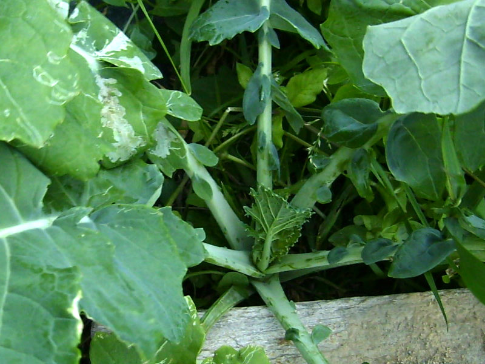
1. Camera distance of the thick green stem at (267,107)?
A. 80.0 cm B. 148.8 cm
A. 80.0 cm
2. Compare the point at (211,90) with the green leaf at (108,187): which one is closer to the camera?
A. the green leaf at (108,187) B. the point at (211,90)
A. the green leaf at (108,187)
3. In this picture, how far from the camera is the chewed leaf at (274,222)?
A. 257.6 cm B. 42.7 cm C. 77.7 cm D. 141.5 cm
C. 77.7 cm
